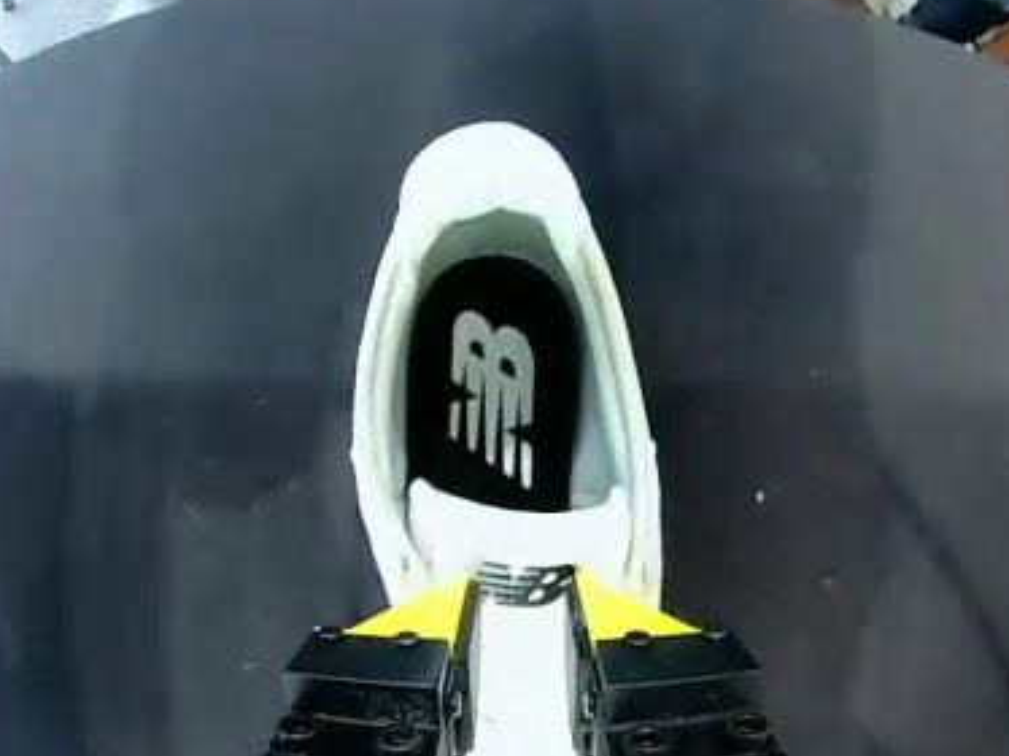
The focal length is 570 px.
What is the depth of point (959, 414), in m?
0.241
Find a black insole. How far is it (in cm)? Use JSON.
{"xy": [495, 352], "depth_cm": 16.4}
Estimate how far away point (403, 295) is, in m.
0.148
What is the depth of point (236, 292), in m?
0.257
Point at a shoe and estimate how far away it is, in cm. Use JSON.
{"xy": [478, 425], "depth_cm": 16.1}
